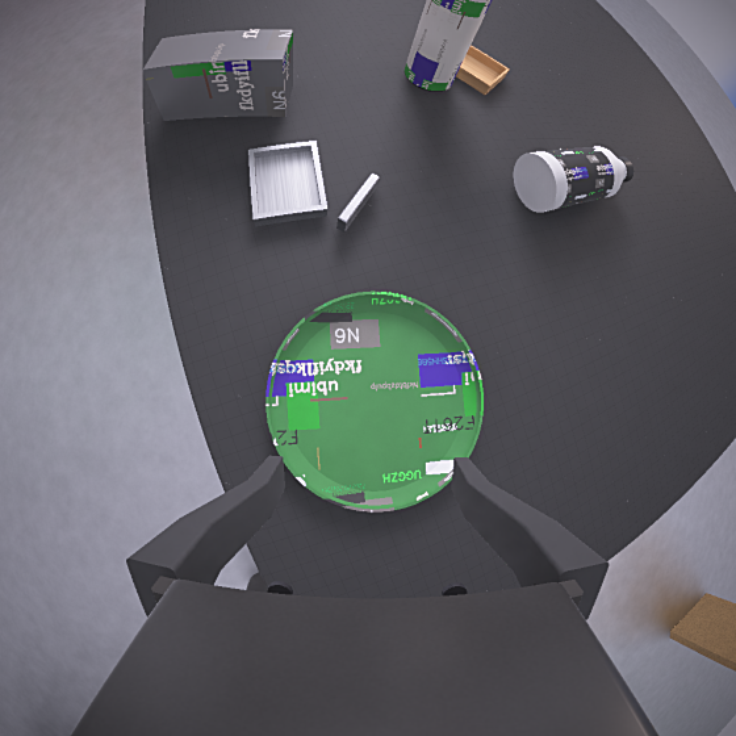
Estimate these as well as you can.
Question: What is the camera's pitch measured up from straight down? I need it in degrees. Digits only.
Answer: 10

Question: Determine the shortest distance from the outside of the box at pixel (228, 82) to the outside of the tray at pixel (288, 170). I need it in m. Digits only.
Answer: 0.045

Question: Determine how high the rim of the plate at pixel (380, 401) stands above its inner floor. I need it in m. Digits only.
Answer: 0.010

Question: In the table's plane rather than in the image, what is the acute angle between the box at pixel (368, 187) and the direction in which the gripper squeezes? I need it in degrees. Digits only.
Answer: 61

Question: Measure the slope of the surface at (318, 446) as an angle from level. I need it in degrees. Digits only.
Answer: 0

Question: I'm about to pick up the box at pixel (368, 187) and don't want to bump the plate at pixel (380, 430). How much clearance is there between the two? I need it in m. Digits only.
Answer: 0.054

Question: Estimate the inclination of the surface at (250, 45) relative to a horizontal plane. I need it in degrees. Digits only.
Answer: 0

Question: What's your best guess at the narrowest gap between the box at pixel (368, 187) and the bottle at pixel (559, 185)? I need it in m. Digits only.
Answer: 0.133

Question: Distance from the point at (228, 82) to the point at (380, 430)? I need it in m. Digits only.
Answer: 0.310

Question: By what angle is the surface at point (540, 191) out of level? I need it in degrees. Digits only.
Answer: 90

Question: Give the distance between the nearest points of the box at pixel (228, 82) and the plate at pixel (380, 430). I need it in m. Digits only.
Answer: 0.190

